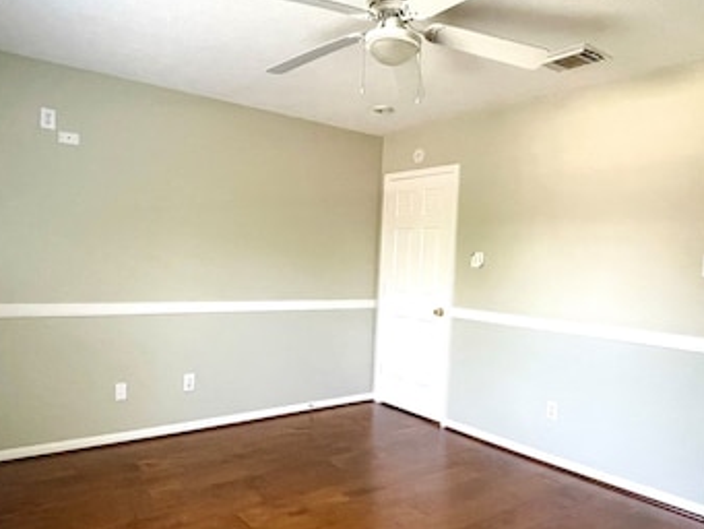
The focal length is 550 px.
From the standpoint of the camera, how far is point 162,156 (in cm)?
380

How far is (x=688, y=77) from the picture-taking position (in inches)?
117

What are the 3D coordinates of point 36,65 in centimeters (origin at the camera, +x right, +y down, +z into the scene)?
(-185, -116, 337)

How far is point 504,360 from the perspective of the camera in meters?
3.83

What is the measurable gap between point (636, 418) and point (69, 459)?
11.2ft

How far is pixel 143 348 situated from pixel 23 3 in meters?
2.09

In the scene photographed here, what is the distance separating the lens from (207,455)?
139 inches

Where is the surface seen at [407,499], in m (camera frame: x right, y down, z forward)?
(0.31, 1.29, 2.96)

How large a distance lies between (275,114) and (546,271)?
7.61ft

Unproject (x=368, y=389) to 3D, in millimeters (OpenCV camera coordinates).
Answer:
(156, 1135, 4935)

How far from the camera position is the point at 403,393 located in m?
4.67

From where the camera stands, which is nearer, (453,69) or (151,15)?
(151,15)

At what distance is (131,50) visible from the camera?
3.15 m

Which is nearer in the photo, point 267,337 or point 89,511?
point 89,511

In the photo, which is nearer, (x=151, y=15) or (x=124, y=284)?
(x=151, y=15)

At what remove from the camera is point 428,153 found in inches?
177

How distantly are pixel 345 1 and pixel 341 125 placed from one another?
84.3 inches

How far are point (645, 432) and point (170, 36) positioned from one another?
336 centimetres

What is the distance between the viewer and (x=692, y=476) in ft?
9.45

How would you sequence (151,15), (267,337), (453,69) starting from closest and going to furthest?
(151,15) → (453,69) → (267,337)

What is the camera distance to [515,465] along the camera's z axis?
350cm

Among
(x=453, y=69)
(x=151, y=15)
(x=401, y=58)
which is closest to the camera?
(x=401, y=58)

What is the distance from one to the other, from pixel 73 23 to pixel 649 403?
144 inches
